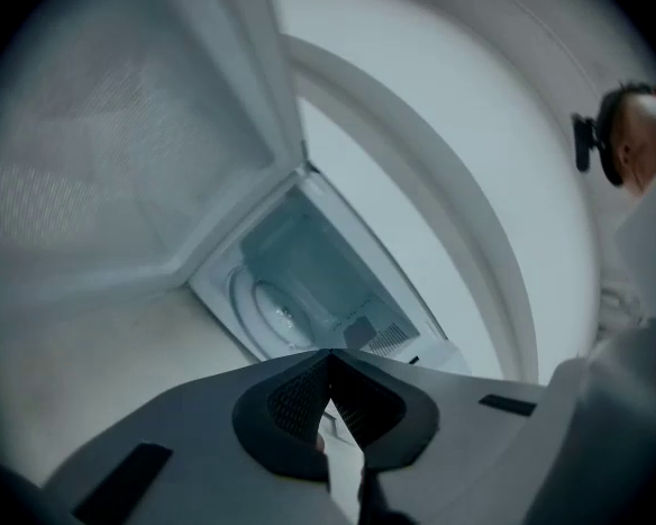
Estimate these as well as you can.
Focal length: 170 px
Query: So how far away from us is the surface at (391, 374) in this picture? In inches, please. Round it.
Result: Looks like 3 in.
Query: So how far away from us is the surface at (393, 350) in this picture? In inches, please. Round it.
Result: Looks like 10 in.
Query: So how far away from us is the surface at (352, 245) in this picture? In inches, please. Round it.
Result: Looks like 8 in.
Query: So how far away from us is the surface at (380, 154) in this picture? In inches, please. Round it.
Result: Looks like 22 in.
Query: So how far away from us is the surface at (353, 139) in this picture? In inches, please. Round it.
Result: Looks like 22 in.
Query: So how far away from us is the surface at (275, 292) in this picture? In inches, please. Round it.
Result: Looks like 15 in.
